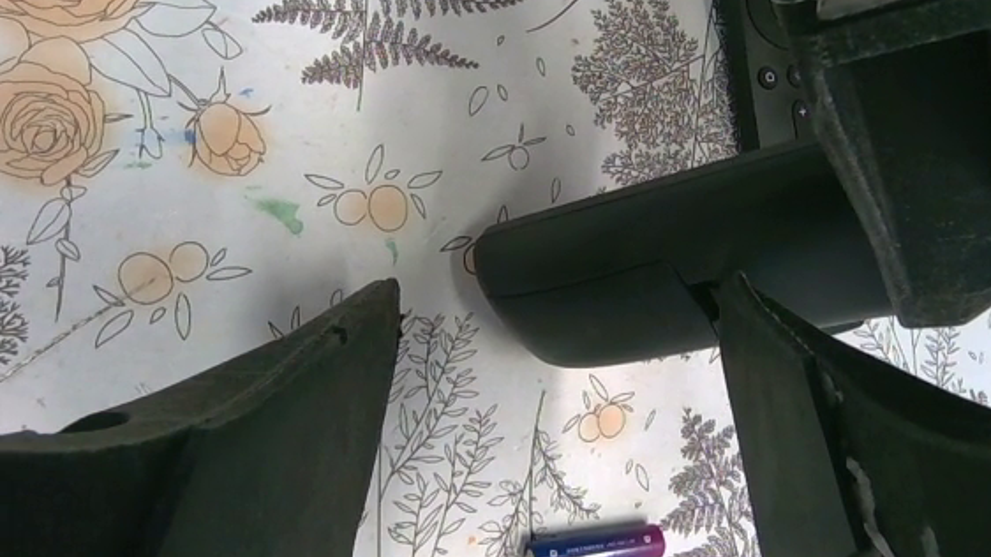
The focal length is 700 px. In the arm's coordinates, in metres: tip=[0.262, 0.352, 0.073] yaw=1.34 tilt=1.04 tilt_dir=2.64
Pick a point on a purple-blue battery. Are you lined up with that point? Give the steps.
Purple-blue battery: at (554, 556)
Going straight down, the gripper lands at: (522, 294)
Gap right in the picture ≈ 0.022 m
Gap up in the picture ≈ -0.074 m
Picture right, in the arm's axes = (cos(yaw), sin(yaw)) = (cos(1.34), sin(1.34)) = (0.229, 0.973)
Picture up, in the arm's axes = (-sin(yaw), cos(yaw)) = (-0.973, 0.229)
Move = gap right × picture right + gap up × picture up = 0.022 × (0.229, 0.973) + (-0.074) × (-0.973, 0.229) = (0.077, 0.004) m
Goal = tip + move = (0.262, 0.352) + (0.077, 0.004) = (0.339, 0.356) m
Length of the move = √(0.077² + 0.004²) = 0.077 m
Lined up (within 0.02 m)? 0.077 ≥ 0.02, so no
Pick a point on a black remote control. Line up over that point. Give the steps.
Black remote control: at (773, 115)
Going straight down, the gripper lands at: (522, 294)
Gap right in the picture ≈ 0.098 m
Gap up in the picture ≈ 0.060 m
Picture right, in the arm's axes = (cos(yaw), sin(yaw)) = (cos(1.34), sin(1.34)) = (0.229, 0.973)
Picture up, in the arm's axes = (-sin(yaw), cos(yaw)) = (-0.973, 0.229)
Move = gap right × picture right + gap up × picture up = 0.098 × (0.229, 0.973) + 0.060 × (-0.973, 0.229) = (-0.036, 0.109) m
Goal = tip + move = (0.262, 0.352) + (-0.036, 0.109) = (0.226, 0.461) m
Length of the move = √((-0.036)² + 0.109²) = 0.115 m
Lined up before the move (within 0.02 m)? 0.115 ≥ 0.02, so no
